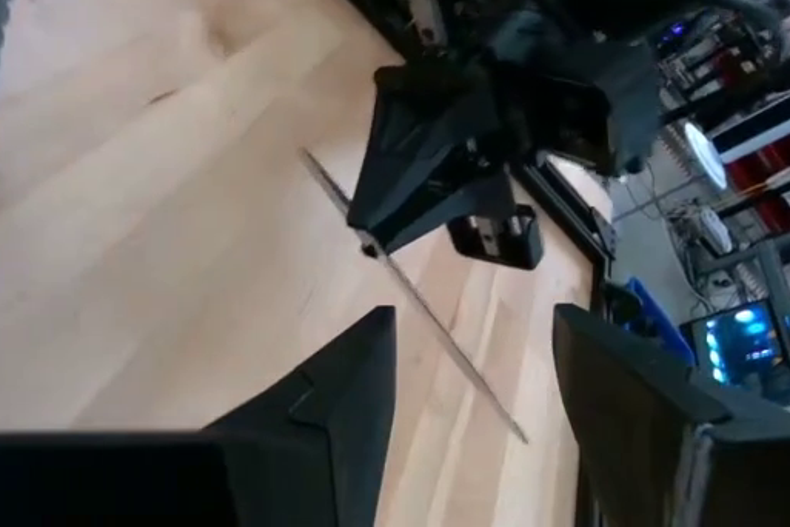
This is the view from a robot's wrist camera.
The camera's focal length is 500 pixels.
Looking at the image, is the serrated blade at <504, 412> situated on the gripper's left or right?
Answer: Right for the serrated blade at <504, 412>.
How far ahead, along the approach direction, is the serrated blade at <504, 412> from the gripper fingers?
Answer: 0.270 m ahead.
Robot, how far up or down in your own frame do you need to shift to line up with the serrated blade at <504, 412>?
Answer: Looks like 0.240 m down.
